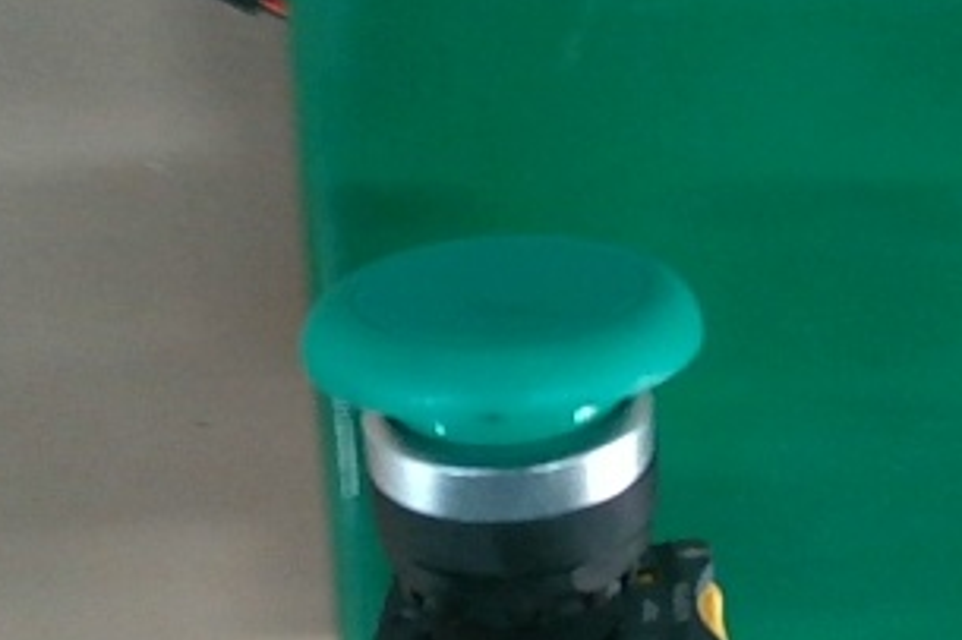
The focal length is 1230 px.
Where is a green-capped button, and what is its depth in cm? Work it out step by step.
Pixel: (481, 342)
Edges: (304, 342), (698, 342)
Apparent size = 698 - 304 = 394 px
Physical size ≈ 4.1 cm
Depth = focal length · physical size / apparent size = 1230 · 4.1 / 394 = 12.8 cm
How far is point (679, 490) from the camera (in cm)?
21.6
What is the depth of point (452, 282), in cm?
13.8
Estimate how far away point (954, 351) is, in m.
0.209
